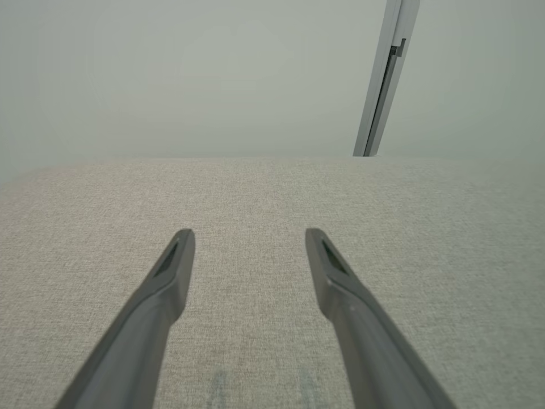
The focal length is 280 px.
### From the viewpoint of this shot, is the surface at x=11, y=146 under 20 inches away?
No

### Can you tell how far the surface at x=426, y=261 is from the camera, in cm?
Looks like 23.4 centimetres.

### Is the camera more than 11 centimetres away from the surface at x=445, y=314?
Yes

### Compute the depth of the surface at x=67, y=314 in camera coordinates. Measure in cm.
Close to 18.5 centimetres.

